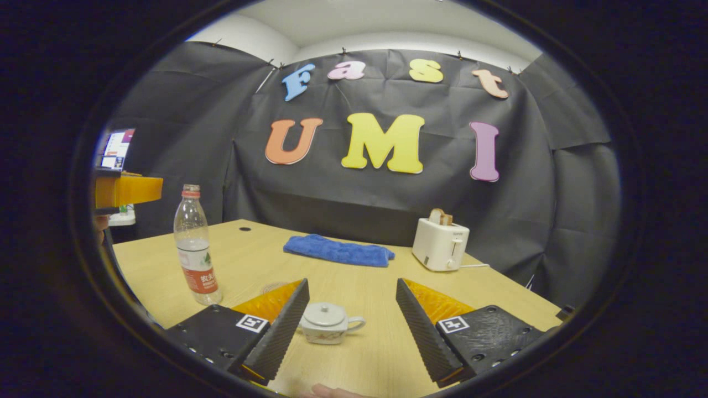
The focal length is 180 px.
Please determine whether the point at (433, 215) is closer to the camera than the point at (312, 281). Return a boolean.

false

Please determine whether the point at (393, 214) is closer to the camera than the point at (466, 287). Return a boolean.

false

Please determine whether the point at (297, 76) is closer to the camera than the point at (490, 202). Return a boolean.

false

